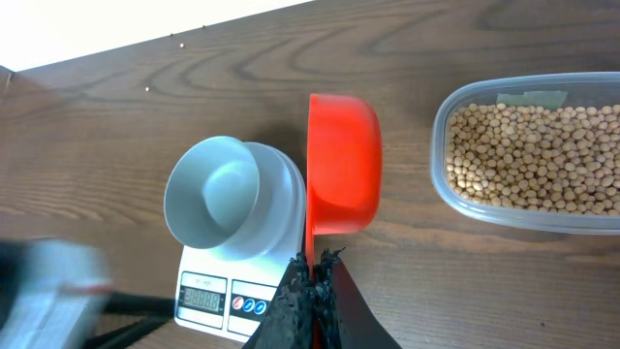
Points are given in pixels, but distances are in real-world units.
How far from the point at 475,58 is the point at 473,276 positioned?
234 mm

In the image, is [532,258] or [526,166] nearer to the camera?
[526,166]

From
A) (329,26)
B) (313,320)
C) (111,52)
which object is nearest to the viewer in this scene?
(313,320)

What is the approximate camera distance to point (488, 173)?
0.826ft

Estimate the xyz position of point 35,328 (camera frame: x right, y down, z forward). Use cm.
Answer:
(-11.4, 6.5, 13.1)

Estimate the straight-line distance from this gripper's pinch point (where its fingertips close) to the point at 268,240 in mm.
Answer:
244

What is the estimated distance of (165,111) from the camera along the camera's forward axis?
1.695 feet

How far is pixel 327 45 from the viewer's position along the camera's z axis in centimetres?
43.2

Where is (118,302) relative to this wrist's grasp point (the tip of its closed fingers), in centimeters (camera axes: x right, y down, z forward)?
(-13.3, 5.7, 12.6)

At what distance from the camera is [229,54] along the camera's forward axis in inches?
19.73

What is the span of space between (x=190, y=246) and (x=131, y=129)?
331mm

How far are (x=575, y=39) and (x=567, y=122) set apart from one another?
0.419ft

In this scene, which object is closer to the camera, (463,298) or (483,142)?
(483,142)

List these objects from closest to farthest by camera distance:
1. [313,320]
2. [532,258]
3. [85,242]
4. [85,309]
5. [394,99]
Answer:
[313,320]
[85,309]
[532,258]
[394,99]
[85,242]

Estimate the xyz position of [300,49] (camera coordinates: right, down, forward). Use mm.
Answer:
(-9, -175, 448)

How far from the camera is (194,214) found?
357 millimetres

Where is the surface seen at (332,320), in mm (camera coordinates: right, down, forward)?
(5, 30, 63)

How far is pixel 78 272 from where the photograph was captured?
14.2 centimetres

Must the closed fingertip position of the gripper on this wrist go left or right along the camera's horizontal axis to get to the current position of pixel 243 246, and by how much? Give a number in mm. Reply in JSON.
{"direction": "left", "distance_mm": 64}

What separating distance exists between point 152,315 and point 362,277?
0.194 metres

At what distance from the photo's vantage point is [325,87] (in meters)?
0.411

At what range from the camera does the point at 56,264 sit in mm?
141

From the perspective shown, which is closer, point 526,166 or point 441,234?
point 526,166

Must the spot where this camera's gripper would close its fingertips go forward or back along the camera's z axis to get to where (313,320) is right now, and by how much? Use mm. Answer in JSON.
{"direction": "back", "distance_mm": 29}

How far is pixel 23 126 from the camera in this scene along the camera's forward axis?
0.682 m

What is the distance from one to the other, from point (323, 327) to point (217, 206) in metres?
0.320

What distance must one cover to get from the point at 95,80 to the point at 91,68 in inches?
1.78
